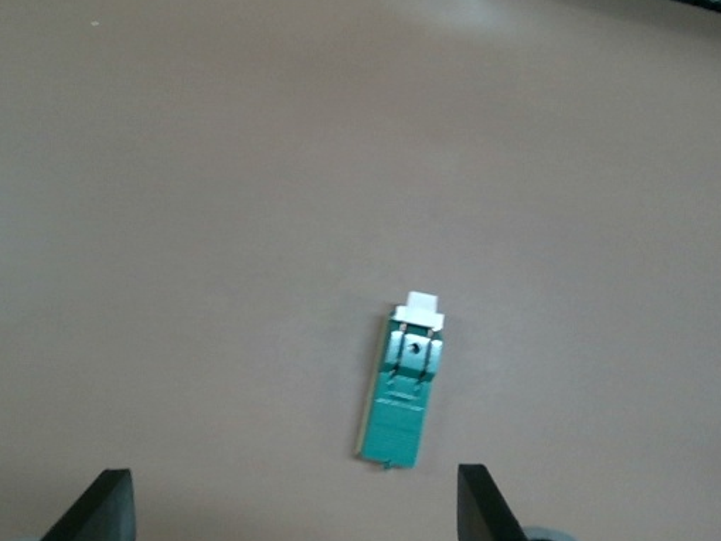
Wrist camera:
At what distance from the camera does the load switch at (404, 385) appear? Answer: 43.3 centimetres
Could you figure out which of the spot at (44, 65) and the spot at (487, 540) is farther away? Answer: the spot at (44, 65)
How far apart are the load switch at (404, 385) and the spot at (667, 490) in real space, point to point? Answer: 25.2 centimetres
